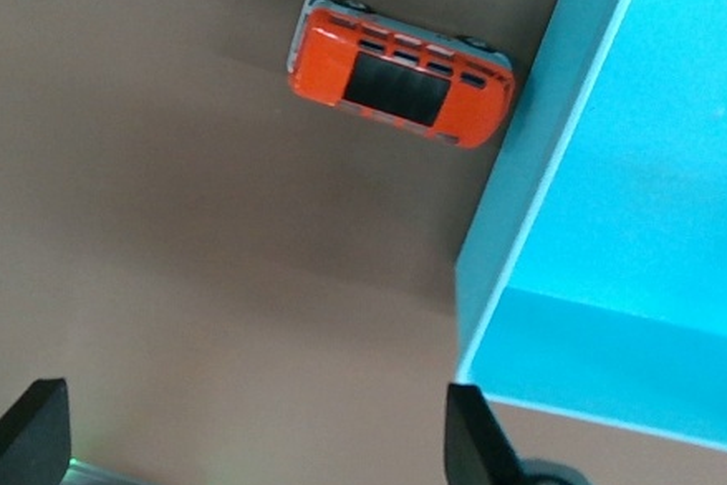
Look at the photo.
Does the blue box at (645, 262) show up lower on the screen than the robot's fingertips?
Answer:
no
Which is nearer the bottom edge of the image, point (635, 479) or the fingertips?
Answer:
point (635, 479)
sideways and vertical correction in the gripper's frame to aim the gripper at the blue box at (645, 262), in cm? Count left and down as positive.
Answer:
(-23.6, 3.3)
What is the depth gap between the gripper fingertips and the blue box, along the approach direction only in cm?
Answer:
25.1
